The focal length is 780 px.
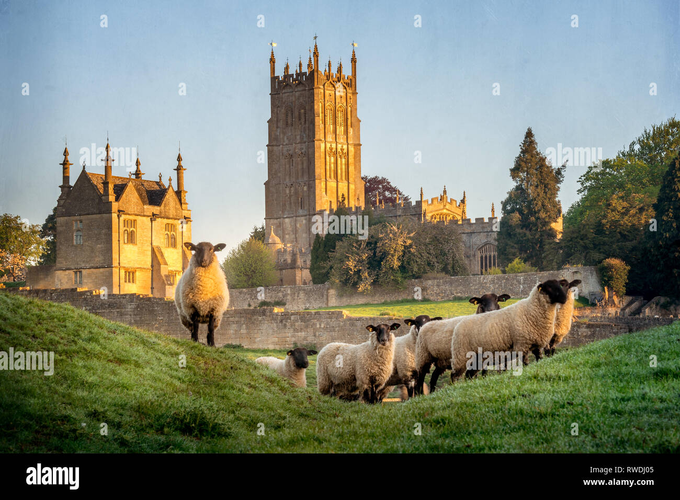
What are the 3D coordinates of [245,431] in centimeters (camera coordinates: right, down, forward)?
(-137, 262, 1120)

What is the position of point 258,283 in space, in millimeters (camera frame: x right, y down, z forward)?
(-7602, 3104, 72500)

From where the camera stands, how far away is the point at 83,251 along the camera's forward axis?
206ft

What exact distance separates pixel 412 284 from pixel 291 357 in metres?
40.8

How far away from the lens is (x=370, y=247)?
61.7 meters

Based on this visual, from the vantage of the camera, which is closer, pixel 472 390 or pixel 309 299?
pixel 472 390

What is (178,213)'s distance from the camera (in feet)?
219

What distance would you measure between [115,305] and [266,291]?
24.2 m

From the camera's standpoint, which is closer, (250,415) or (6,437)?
(6,437)

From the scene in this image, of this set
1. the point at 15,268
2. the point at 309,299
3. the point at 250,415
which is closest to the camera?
the point at 250,415

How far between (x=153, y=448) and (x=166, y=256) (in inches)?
2251

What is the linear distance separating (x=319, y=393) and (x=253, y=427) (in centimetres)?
515

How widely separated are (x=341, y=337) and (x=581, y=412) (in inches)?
1097

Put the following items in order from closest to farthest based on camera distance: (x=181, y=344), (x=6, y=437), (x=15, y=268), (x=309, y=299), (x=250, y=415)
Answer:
(x=6, y=437), (x=250, y=415), (x=181, y=344), (x=309, y=299), (x=15, y=268)

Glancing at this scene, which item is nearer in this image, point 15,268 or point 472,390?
point 472,390

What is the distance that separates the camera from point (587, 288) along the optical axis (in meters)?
51.4

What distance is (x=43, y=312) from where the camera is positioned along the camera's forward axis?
13.8 metres

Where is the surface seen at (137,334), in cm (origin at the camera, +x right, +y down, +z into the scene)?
(-403, 168, 1545)

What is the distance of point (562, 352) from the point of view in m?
16.3

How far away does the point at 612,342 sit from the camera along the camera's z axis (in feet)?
53.8

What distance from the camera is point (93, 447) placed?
8.92 metres

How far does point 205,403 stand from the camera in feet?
38.3
